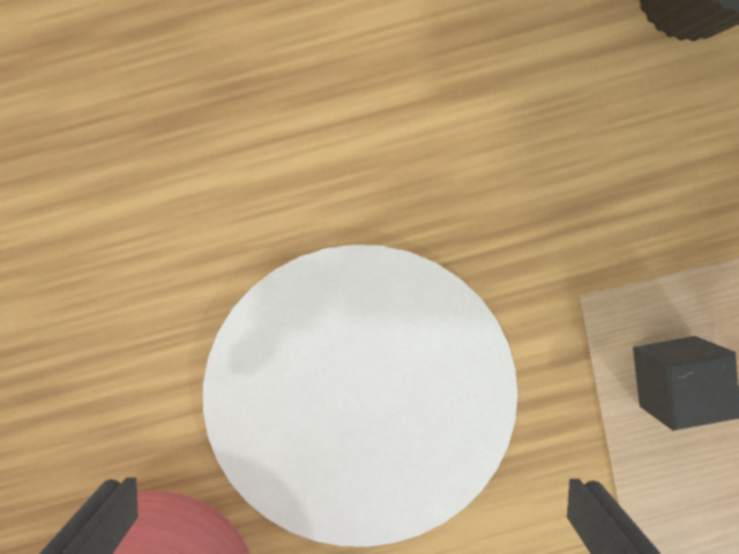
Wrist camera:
Depth-wise, of the surface at (602, 471) and the block near (687, 382), the nearer is the block near (687, 382).
The distance between the lens and the coaster near (359, 395) is 180 mm.
The direct distance between the surface at (186, 242) and the coaster near (359, 395) works out to 75 mm.
distance from the surface at (510, 526) to the block near (687, 382) is roughly 79 mm
The camera is separated from the surface at (186, 242) by 175 mm.
